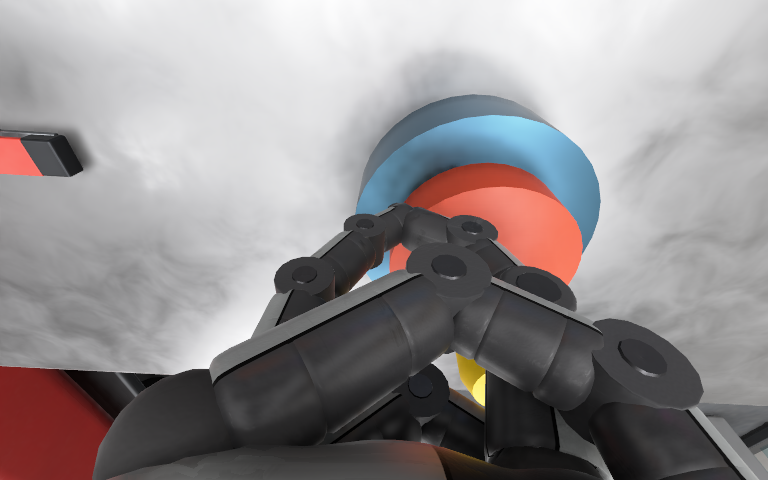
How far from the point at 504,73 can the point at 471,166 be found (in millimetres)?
73

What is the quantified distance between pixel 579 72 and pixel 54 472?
1.984 metres

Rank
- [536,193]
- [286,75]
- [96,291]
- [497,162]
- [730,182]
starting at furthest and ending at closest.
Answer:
[96,291], [730,182], [286,75], [497,162], [536,193]

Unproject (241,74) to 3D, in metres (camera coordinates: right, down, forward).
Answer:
(-0.091, -0.106, 0.198)

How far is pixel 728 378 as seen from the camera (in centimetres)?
39.1

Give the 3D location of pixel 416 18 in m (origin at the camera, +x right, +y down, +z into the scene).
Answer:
(0.019, -0.128, 0.178)

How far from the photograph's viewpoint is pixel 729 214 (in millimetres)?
250

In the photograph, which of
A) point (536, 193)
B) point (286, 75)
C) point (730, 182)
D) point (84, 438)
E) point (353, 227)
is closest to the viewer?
point (353, 227)

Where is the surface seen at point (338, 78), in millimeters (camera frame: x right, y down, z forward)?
(-29, -104, 198)

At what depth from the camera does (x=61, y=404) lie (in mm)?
1201

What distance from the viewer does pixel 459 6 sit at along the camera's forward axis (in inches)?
6.86

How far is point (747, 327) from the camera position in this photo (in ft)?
1.088

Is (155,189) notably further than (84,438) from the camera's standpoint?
No

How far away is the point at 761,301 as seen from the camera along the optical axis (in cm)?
30.8

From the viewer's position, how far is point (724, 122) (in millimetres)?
208

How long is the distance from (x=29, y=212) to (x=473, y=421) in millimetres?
384

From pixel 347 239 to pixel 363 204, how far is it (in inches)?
3.56

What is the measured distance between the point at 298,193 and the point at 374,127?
0.081m

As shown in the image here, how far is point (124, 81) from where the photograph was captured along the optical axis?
0.202m

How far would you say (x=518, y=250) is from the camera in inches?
6.42

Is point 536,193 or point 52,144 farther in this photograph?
point 52,144

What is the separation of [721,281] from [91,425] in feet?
6.719

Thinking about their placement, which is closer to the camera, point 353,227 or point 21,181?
point 353,227
